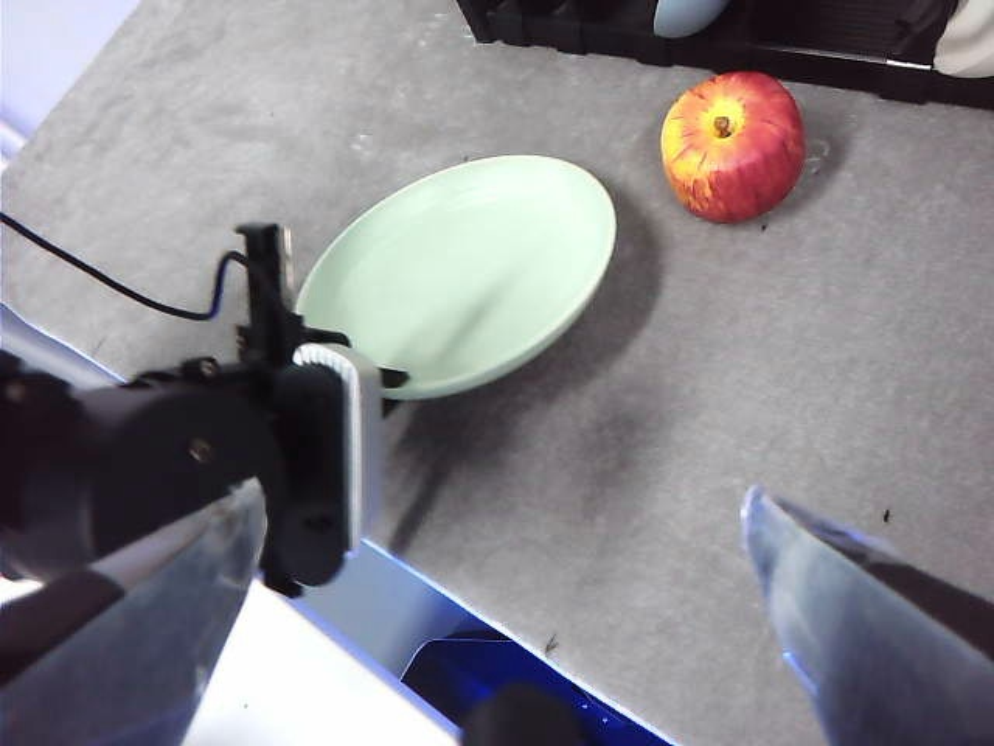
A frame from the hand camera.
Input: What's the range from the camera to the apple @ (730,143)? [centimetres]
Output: 34.3cm
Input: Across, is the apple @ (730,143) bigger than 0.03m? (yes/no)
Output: yes
